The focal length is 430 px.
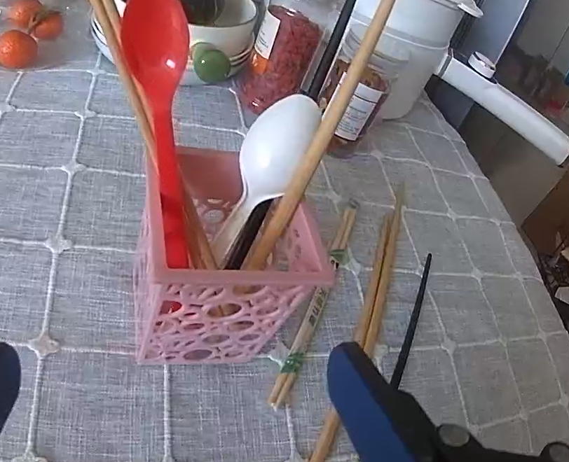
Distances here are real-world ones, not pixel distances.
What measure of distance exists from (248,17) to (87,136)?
0.214 meters

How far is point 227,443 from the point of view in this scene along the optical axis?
21.4 cm

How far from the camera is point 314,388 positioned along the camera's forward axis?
10.05 inches

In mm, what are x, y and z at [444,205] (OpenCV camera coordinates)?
(171, -26, 435)

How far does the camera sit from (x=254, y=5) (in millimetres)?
410

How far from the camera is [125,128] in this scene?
1.101 ft

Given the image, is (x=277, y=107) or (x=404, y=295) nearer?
(x=277, y=107)

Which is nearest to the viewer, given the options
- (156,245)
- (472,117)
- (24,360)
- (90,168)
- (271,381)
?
(156,245)

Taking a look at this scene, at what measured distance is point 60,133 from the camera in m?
0.306

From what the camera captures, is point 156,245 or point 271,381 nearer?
point 156,245

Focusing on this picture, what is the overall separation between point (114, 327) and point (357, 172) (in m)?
0.271

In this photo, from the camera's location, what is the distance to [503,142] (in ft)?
3.491

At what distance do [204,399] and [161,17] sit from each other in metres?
0.194

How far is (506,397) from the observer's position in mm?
307

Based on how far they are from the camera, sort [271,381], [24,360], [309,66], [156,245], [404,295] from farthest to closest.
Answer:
[309,66], [404,295], [271,381], [24,360], [156,245]

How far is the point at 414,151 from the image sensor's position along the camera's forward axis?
477 mm

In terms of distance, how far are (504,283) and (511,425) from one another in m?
0.150

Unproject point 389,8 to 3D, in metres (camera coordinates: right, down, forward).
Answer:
(0.050, -0.092, 0.163)

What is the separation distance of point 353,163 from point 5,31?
1.194 feet

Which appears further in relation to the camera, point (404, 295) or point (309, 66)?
point (309, 66)

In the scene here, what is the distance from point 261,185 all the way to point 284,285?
48mm

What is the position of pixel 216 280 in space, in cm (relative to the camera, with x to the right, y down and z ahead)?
(-2.6, 1.9, 16.3)

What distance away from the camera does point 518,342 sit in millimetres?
351
